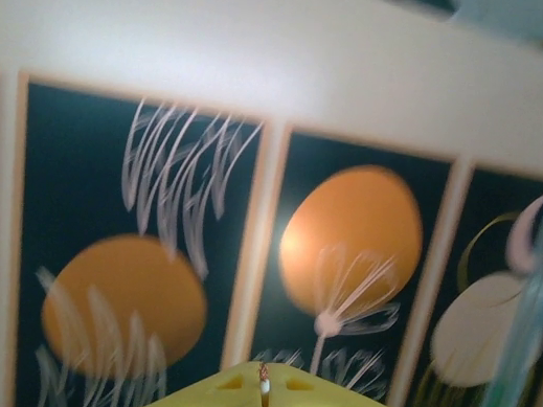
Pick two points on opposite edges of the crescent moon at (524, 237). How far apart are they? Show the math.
Physical size ~ 14.1 cm
Edges: (516, 272), (532, 203)
Size in the image = sqrt((532 - 516)**2 + (272 - 203)**2) = 71 px
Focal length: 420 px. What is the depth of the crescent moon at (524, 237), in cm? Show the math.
Distance = focal length * physical size / size in the image = 420 * 14.1 / 71 = 83.4 cm
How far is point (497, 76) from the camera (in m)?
0.689
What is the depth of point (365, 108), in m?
0.635
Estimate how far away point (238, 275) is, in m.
0.649
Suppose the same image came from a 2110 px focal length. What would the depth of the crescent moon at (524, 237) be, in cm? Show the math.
Distance = focal length * physical size / size in the image = 2110 * 14.1 / 71 = 419.0 cm
